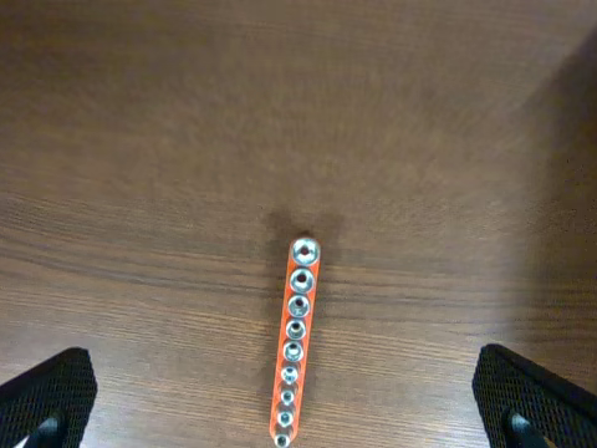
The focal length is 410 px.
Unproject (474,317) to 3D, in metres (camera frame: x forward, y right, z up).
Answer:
(0.244, 0.105, -0.056)

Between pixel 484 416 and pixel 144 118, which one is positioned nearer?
pixel 484 416

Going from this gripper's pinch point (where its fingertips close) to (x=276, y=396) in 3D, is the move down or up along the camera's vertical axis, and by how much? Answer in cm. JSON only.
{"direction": "down", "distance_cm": 6.6}

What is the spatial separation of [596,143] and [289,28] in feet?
0.649

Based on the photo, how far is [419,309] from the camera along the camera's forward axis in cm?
24.4

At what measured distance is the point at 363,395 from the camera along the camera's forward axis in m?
0.244

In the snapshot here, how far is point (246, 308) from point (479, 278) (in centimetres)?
14.1

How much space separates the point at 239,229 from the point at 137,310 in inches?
3.17

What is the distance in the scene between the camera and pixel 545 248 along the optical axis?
0.244 m

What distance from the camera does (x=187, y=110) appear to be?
0.246m

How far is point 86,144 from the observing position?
246 millimetres

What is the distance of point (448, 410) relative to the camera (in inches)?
9.60

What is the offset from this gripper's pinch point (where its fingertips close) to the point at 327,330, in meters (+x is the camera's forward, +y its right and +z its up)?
(0.150, 0.021, -0.030)

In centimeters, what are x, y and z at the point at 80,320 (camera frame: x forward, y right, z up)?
(24.6, -13.6, -6.0)

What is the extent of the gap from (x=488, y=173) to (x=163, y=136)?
0.199 m

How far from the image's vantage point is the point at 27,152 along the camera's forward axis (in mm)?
247

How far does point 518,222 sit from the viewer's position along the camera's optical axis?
0.245 meters

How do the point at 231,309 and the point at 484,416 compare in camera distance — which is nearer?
the point at 484,416

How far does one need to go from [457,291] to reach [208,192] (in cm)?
16.2

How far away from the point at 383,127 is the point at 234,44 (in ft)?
0.344

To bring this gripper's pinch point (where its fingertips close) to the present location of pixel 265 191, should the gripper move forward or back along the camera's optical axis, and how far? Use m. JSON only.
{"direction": "forward", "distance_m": 0.151}

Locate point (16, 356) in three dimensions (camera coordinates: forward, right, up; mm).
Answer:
(246, -177, -83)

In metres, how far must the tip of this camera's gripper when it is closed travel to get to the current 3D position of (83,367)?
0.046

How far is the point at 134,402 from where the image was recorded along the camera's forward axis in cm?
24.5

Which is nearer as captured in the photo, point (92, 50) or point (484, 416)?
point (484, 416)
